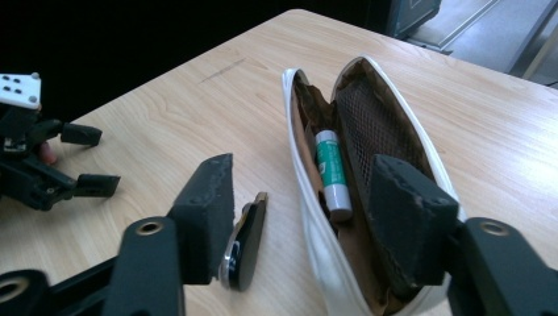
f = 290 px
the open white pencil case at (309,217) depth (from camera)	16 cm
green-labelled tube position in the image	(332,173)
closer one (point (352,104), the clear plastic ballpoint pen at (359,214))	clear plastic ballpoint pen not found
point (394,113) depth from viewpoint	21 cm
